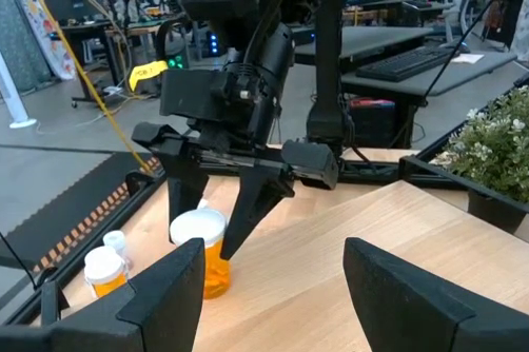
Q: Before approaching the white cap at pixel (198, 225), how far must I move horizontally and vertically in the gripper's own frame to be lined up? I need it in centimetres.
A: left by 4.8, down by 6.1
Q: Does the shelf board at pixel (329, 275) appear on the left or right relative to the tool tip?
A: right
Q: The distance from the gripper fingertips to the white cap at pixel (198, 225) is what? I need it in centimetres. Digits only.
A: 16.8
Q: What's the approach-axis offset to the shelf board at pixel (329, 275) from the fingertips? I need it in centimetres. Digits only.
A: 16.2
